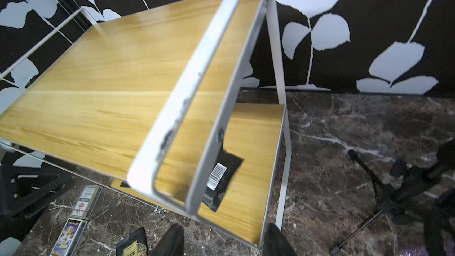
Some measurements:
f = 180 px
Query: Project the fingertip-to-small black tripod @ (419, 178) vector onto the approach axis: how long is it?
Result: About 3.5 in
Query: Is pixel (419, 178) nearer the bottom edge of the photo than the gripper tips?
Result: No
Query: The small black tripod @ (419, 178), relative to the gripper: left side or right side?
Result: Right
